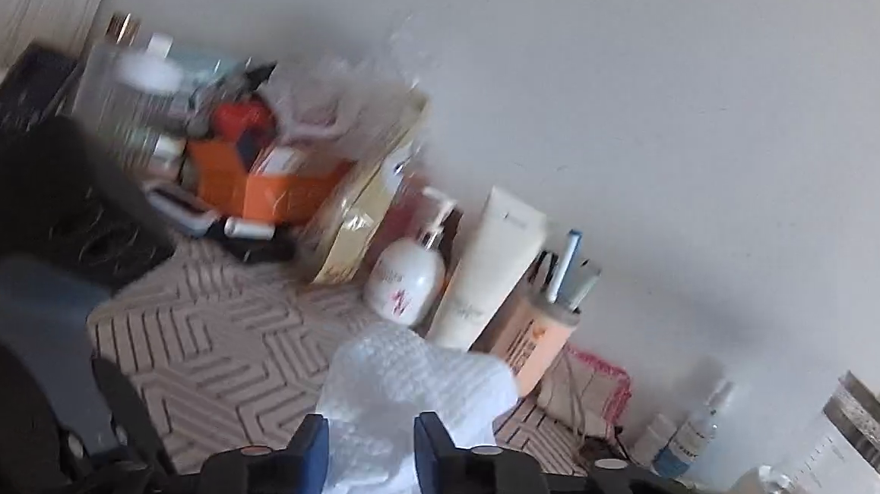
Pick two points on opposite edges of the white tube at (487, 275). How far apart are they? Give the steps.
True size ≈ 6.0 cm
Edges: (459, 262), (513, 287)
Apparent size = sqrt((513 - 459)^2 + (287 - 262)^2) = 60 px
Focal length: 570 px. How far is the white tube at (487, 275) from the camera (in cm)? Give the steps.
Depth = focal length * true size / apparent size = 570 * 6.0 / 60 = 57.0 cm
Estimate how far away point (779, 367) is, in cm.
50.8
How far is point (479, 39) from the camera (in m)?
0.647
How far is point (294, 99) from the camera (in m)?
0.553
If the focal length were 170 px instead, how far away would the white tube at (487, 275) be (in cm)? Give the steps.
Depth = focal length * true size / apparent size = 170 * 6.0 / 60 = 17.0 cm
